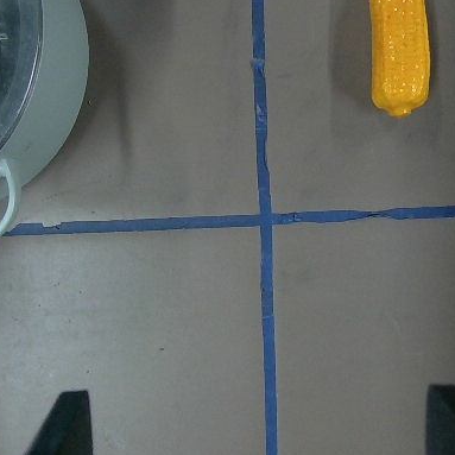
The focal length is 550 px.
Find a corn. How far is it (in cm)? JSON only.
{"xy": [399, 23], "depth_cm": 42.1}
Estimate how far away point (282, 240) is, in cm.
46.8
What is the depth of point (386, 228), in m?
0.468
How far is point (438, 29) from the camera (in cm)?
45.5
